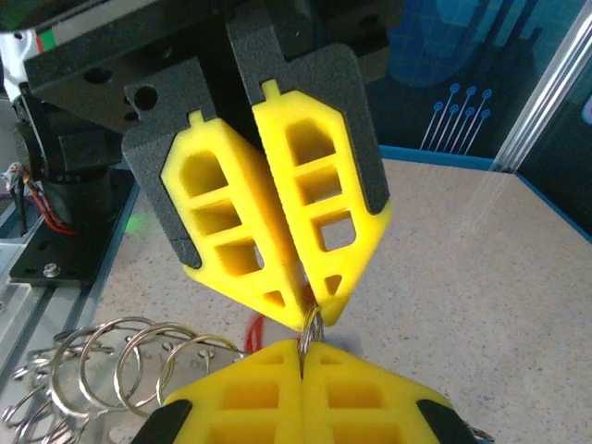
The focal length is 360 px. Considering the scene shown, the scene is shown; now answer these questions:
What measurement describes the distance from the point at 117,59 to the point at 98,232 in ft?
1.14

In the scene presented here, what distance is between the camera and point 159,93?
0.09 m

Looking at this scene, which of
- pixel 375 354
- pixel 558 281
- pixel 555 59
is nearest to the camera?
pixel 375 354

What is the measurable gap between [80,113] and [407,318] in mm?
363

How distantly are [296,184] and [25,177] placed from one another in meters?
0.38

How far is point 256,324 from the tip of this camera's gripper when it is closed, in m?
0.26

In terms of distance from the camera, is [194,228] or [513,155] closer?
[194,228]

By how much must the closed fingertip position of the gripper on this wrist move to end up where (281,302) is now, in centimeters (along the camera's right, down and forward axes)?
(-0.6, -1.4, 0.7)

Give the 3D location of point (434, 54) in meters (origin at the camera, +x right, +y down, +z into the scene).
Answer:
(0.251, -0.315, 0.660)

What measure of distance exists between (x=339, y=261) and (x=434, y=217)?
507mm

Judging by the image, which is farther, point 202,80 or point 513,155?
point 513,155

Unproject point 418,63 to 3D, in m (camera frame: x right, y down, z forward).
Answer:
(0.225, -0.301, 0.667)

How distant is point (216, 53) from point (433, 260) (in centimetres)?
44.1

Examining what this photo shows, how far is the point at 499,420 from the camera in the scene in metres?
0.32

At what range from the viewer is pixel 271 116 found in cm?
8.4

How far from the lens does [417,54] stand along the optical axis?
65.6cm

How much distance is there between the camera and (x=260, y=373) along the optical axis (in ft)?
0.24

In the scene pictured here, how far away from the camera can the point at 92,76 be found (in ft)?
0.30

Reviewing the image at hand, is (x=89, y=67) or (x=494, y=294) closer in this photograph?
(x=89, y=67)

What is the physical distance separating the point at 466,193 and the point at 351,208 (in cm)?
62.6

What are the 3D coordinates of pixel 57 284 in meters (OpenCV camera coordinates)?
(-0.223, 0.055, 0.333)

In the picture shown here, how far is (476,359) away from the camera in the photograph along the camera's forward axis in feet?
1.19

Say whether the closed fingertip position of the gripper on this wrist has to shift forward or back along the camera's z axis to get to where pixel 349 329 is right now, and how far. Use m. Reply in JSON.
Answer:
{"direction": "forward", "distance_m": 0.268}

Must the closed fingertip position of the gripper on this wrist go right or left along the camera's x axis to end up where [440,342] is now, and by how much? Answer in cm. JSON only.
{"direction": "right", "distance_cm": 14.6}

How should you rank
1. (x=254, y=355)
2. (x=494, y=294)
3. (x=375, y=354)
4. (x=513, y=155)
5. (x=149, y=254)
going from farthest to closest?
(x=513, y=155), (x=494, y=294), (x=149, y=254), (x=375, y=354), (x=254, y=355)

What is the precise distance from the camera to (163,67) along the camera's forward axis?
0.302 ft

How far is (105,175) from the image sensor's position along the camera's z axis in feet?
1.22
